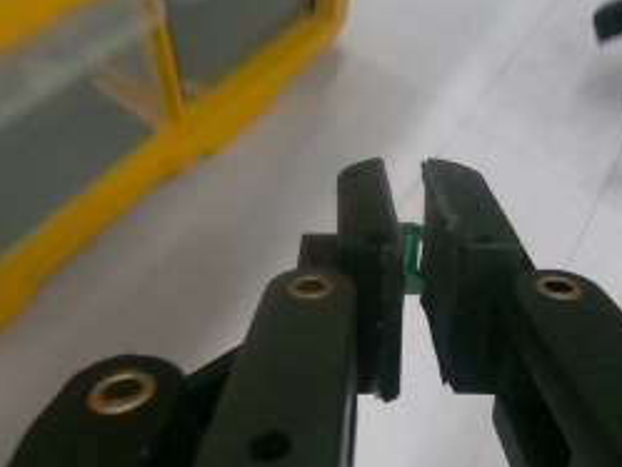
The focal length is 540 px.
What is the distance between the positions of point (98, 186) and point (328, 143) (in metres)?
0.12

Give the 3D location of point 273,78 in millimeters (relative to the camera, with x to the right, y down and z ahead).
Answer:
(-20, -88, 315)

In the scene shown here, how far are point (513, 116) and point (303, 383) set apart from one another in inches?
12.50

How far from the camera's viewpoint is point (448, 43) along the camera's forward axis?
37.2cm

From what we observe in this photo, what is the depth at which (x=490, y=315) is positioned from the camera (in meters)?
0.09

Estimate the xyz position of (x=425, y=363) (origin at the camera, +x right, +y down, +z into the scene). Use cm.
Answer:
(5.2, 5.9, 24.0)

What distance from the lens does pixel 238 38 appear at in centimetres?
29.2

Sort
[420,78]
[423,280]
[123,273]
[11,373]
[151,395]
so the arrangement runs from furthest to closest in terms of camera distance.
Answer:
[420,78], [123,273], [11,373], [423,280], [151,395]

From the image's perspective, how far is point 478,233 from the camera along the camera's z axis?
8.5 cm

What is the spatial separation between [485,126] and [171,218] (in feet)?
0.64

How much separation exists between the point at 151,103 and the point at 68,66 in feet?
0.24

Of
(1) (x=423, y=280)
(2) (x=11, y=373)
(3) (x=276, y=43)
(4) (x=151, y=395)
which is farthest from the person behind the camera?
(3) (x=276, y=43)

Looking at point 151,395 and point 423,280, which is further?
point 423,280

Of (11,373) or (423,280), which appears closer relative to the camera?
(423,280)

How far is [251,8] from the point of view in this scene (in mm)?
287

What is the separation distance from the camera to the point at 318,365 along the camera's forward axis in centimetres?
6.4

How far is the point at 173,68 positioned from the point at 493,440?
0.22 metres

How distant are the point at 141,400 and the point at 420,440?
7.20 inches

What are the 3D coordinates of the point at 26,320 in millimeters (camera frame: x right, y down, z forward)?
(-121, 38, 244)

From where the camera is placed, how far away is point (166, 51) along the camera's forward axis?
0.24 m

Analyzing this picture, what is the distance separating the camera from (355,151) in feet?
1.02

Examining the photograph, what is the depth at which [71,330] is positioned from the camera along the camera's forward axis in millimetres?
242

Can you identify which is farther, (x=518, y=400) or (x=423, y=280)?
(x=423, y=280)
